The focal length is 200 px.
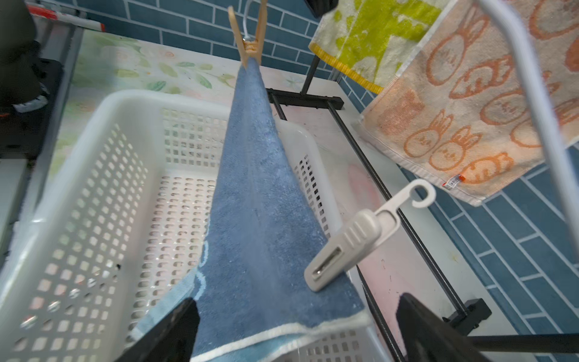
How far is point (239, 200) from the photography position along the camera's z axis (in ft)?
0.632

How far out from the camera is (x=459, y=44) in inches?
7.96

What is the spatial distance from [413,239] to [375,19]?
39.5cm

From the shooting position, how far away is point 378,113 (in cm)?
25.9

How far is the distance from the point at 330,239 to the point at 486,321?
1.688 feet

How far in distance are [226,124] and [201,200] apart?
115mm

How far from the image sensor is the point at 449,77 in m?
0.222

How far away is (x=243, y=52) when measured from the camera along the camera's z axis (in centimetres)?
19.7

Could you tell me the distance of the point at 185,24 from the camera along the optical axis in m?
0.531

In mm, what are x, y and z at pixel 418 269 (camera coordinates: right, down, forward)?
(248, 150, 401)

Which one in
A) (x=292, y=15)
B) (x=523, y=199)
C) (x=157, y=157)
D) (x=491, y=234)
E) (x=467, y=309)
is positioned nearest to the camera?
(x=157, y=157)

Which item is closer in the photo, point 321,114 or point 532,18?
point 532,18

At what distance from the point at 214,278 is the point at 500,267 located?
0.591m

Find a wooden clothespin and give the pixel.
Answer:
[259, 39]

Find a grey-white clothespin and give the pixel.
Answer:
[350, 244]

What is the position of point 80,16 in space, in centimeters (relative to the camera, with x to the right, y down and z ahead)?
(-44.2, -33.1, 42.2)

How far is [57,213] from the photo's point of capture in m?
0.159

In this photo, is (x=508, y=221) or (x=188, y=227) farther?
(x=508, y=221)

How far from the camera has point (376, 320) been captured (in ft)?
1.004
